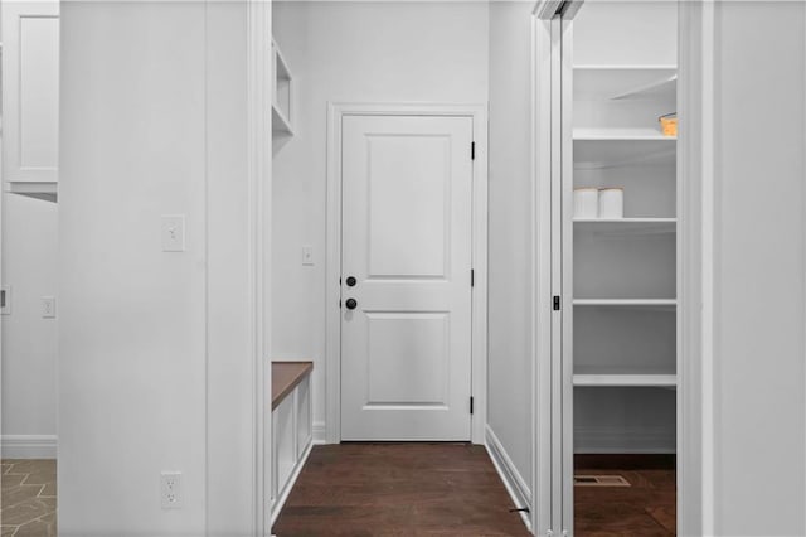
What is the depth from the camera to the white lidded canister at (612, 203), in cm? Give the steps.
Edges: (611, 188), (611, 219)
Actual size parallel to the image plane ≈ 15.4 cm
Size in the image = 219 − 188 = 31 px
Focal length ≈ 540 px
Depth = focal length × actual size / size in the image = 540 × 15.4 / 31 = 268.3 cm
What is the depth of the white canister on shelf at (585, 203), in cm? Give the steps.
Edges: (585, 187), (585, 219)
Actual size parallel to the image plane ≈ 15.5 cm
Size in the image = 219 − 187 = 32 px
Depth = focal length × actual size / size in the image = 540 × 15.5 / 32 = 261.6 cm
